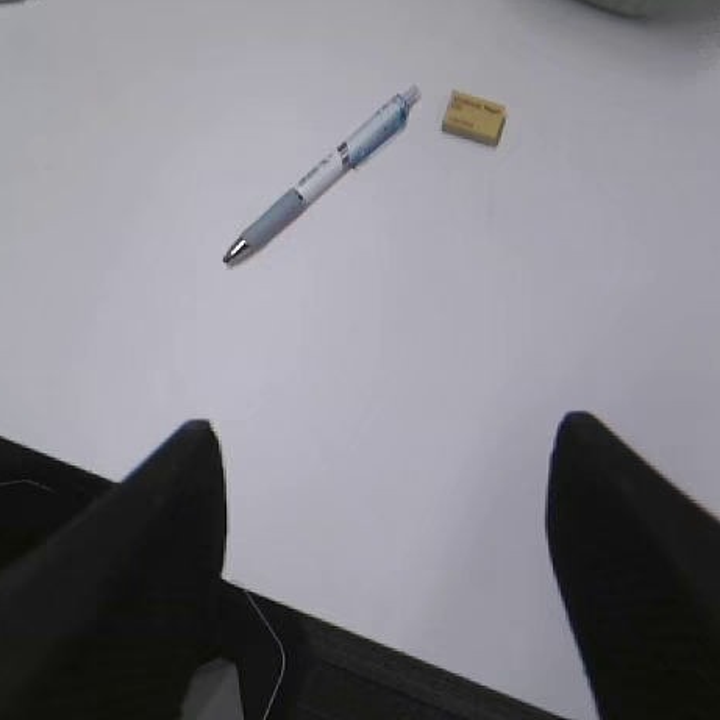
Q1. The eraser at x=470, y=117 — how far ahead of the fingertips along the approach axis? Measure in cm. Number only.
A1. 33.2

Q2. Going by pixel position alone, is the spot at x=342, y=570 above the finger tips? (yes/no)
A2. no

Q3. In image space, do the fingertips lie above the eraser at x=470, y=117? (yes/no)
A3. no

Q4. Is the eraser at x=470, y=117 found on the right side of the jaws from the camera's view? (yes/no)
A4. yes

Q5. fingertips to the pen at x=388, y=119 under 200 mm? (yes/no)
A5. no

